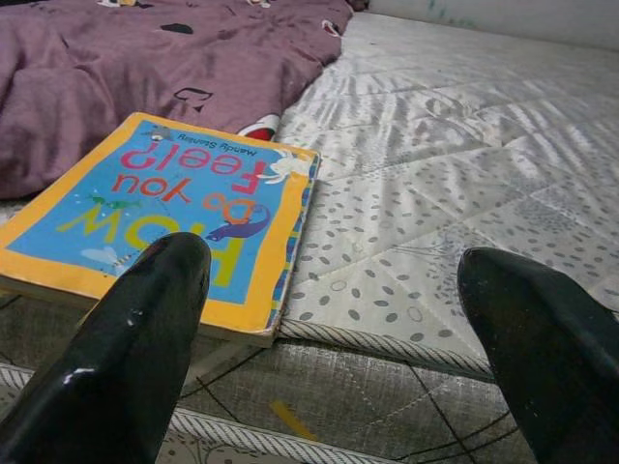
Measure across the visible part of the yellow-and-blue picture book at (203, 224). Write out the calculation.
Real size ≈ 17.0 cm
Endpoints: (47, 188), (298, 247)
Size in the image = sqrt((298 - 47)^2 + (247 - 188)^2) = 258 px
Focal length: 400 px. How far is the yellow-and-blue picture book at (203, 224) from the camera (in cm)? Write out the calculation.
Depth = focal length * real size / size in the image = 400 * 17.0 / 258 = 26.4 cm
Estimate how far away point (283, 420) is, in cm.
22.6
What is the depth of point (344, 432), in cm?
22.3
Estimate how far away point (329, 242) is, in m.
0.29
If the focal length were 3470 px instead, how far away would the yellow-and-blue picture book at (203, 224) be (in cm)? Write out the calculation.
Depth = focal length * real size / size in the image = 3470 * 17.0 / 258 = 228.6 cm
